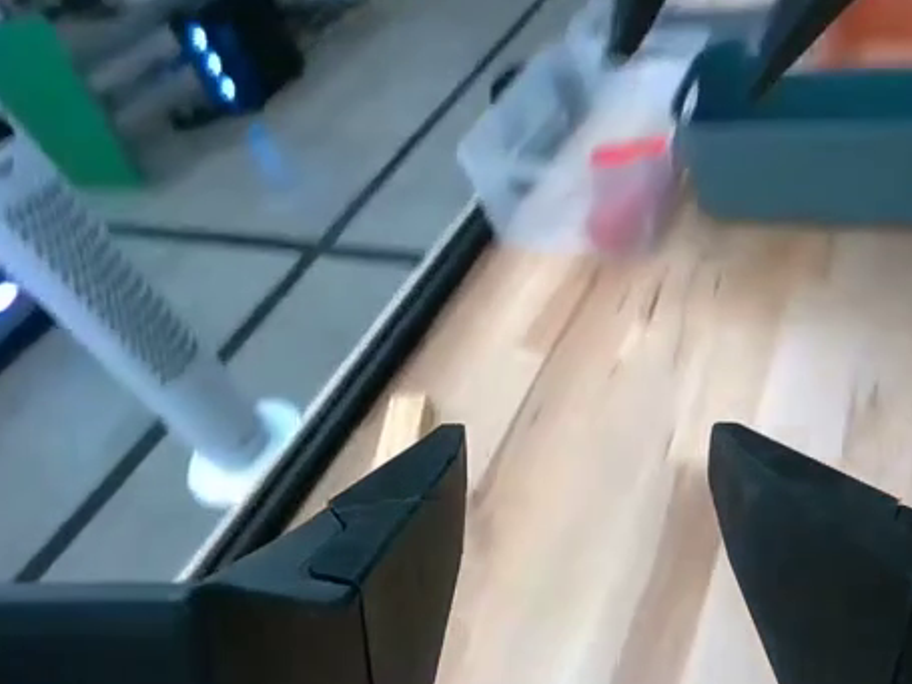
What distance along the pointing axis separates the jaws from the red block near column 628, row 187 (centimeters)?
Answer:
34.0 centimeters
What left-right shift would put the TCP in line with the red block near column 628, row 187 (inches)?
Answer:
2.2 inches to the right
